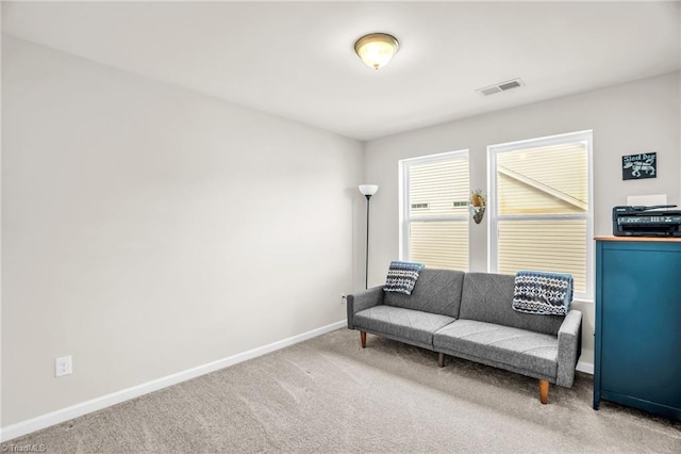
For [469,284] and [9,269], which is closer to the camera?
[9,269]

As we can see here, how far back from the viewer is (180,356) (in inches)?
116

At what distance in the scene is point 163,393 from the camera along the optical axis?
8.94ft

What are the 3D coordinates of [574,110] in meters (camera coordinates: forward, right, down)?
(3.15, 2.13, -1.06)

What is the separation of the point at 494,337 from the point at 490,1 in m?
2.39

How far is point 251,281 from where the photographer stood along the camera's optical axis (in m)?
3.49

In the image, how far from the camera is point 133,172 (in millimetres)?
2689

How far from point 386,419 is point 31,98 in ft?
10.3

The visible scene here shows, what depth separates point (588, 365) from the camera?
10.0ft

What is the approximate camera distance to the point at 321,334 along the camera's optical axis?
4.18 metres

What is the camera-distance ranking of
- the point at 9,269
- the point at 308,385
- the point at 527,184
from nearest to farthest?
the point at 9,269 < the point at 308,385 < the point at 527,184

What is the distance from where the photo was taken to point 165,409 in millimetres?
2484

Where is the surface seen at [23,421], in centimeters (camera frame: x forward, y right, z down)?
(219, -200, 123)

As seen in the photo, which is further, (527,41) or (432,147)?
(432,147)

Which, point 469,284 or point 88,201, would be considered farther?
point 469,284

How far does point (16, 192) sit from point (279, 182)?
82.6 inches

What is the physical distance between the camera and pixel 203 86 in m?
2.96

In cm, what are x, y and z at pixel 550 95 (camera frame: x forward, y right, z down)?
(317, 193, -121)

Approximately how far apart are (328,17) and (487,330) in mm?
2706

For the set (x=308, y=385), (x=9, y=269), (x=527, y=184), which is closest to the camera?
(x=9, y=269)

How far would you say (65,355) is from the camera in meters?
2.37

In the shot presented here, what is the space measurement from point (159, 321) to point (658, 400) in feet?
11.9

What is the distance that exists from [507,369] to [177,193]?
9.87ft
